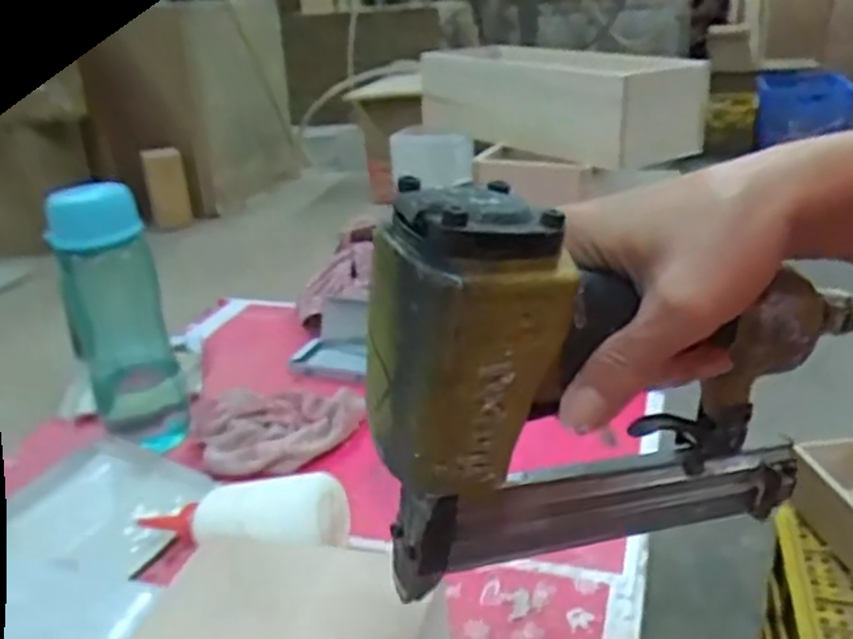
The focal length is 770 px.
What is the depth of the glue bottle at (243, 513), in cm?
53.0
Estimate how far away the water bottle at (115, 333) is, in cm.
67.3
